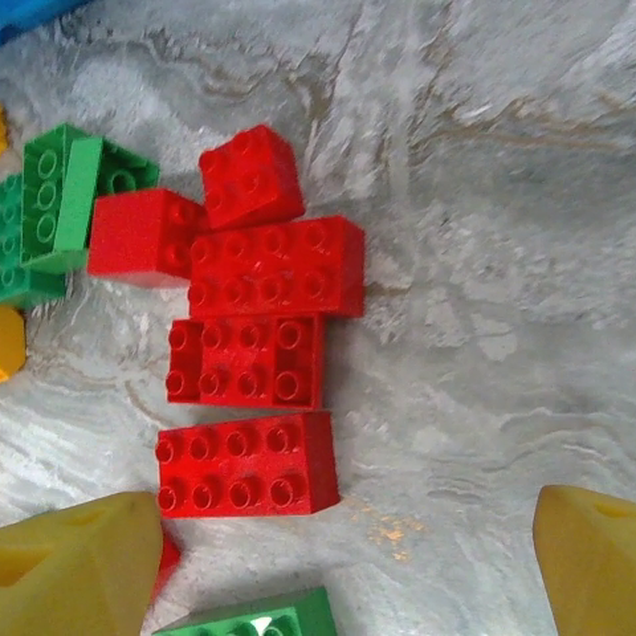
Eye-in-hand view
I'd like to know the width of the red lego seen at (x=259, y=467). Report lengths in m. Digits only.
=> 0.031
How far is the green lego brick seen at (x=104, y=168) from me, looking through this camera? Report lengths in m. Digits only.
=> 0.221
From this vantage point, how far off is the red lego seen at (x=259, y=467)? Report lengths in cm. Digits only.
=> 17.2
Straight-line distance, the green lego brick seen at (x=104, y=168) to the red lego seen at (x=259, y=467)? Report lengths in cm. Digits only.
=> 14.4
